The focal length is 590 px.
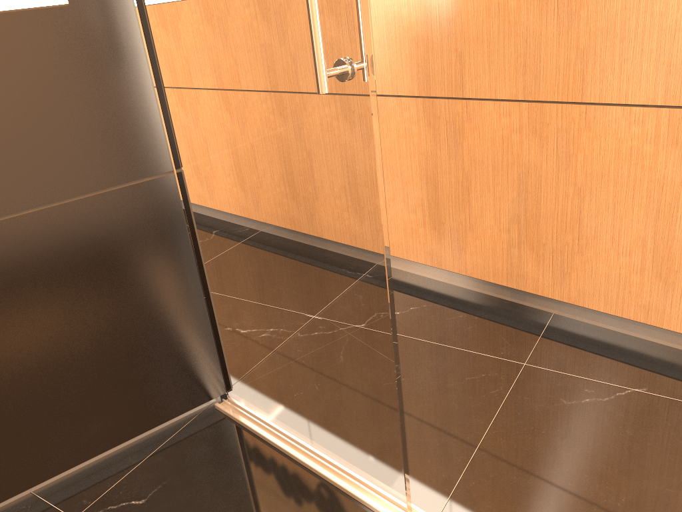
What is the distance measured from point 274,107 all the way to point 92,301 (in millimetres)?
907

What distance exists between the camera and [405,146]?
277 centimetres

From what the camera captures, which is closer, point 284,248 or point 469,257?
point 284,248

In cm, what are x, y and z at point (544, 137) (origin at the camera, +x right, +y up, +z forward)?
(79, 46, 228)

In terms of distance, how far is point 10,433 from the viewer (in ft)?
5.99

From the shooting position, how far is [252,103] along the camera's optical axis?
4.89 feet

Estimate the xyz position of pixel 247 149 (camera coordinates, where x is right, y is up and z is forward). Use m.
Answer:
(-0.25, 0.29, 1.58)

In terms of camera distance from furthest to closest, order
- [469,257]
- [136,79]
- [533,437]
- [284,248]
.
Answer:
[469,257], [533,437], [136,79], [284,248]

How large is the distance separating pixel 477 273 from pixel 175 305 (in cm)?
141

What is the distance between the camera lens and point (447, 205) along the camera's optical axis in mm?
2727

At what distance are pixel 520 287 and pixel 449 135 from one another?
0.74 m

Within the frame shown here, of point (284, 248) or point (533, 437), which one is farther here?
point (533, 437)

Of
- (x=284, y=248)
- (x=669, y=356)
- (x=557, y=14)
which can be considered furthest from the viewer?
(x=669, y=356)

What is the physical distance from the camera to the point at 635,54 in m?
1.95

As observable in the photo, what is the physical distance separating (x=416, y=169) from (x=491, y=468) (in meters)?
1.42

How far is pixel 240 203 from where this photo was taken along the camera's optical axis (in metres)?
1.70

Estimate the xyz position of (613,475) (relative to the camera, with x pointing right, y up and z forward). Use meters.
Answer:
(0.81, -0.65, 1.77)

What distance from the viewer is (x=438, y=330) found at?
2.59 metres

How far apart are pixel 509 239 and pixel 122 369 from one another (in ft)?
5.38

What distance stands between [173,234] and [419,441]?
1075 mm

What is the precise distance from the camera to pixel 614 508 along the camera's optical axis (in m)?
1.66

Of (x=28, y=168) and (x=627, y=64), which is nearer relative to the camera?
(x=28, y=168)

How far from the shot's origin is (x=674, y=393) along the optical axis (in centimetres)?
206
